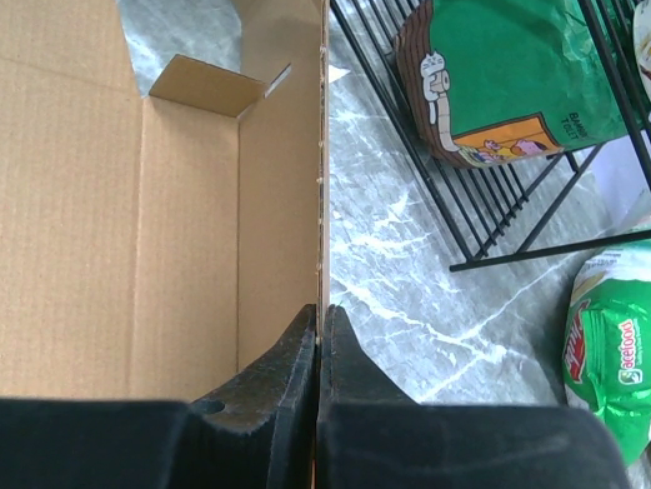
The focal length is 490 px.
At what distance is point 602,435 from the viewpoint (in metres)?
0.033

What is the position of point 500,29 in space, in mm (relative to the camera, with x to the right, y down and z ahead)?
(94, -115, 262)

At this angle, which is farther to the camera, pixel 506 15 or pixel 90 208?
pixel 506 15

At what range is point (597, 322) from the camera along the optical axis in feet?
1.054

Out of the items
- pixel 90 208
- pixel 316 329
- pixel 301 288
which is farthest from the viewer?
pixel 90 208

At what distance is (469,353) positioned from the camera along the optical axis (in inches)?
13.56

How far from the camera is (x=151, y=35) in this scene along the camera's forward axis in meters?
0.239

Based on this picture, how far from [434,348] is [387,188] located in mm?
110

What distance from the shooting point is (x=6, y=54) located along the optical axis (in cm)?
20.0

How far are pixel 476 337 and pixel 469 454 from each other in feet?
1.119

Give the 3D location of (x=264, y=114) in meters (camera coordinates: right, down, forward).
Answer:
(-0.028, -0.059, 0.227)

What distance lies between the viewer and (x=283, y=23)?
21.7 centimetres

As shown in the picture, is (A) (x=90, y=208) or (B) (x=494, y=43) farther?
(B) (x=494, y=43)

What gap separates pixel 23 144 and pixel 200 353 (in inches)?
4.46

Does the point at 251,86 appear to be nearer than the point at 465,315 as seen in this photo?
Yes

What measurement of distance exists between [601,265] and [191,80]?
354mm

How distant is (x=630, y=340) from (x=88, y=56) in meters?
0.356

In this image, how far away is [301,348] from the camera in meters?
0.105

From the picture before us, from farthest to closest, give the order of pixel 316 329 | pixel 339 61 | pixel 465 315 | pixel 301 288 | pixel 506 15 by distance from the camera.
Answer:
pixel 465 315 > pixel 339 61 > pixel 506 15 > pixel 301 288 > pixel 316 329

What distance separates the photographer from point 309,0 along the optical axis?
19.3 centimetres

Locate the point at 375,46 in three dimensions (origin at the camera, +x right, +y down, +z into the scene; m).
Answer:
(0.034, -0.133, 0.334)

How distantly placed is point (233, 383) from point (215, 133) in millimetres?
187

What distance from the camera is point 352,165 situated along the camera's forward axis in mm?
306
